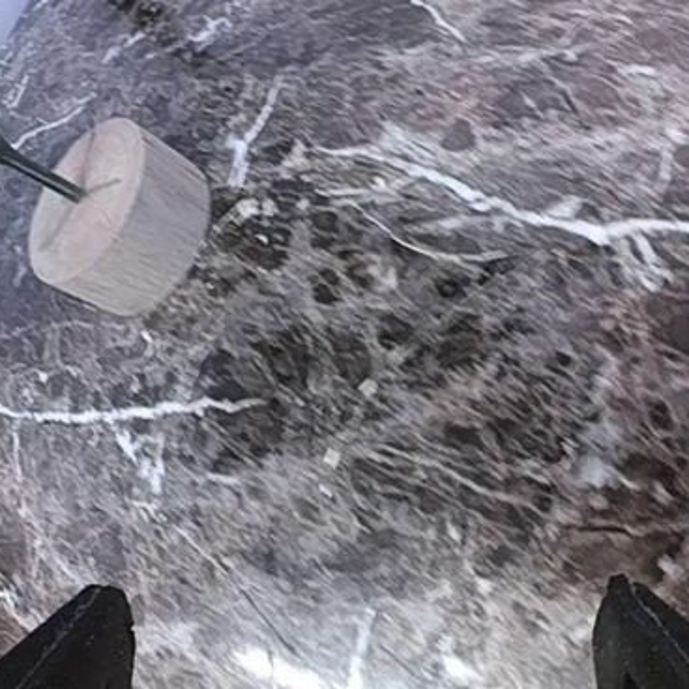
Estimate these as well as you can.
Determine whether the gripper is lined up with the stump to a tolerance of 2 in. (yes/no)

No

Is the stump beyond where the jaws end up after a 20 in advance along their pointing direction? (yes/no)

No

